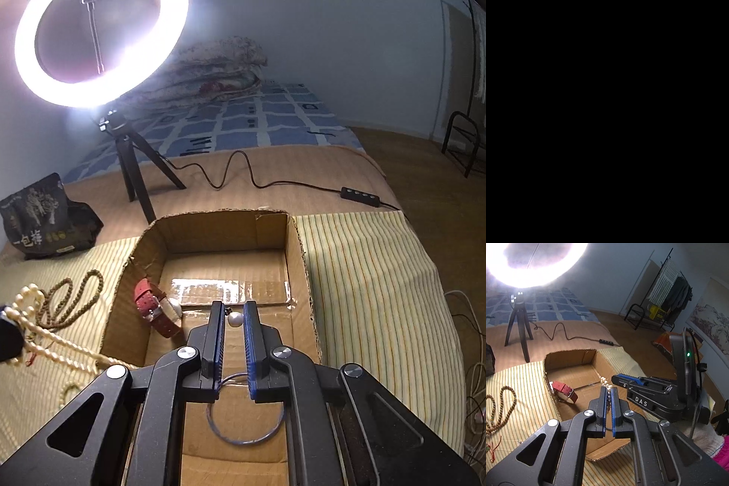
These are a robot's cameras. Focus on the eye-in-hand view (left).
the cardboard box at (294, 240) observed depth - 0.231m
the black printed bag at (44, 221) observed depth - 0.294m
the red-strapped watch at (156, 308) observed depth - 0.189m
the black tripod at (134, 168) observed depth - 0.312m
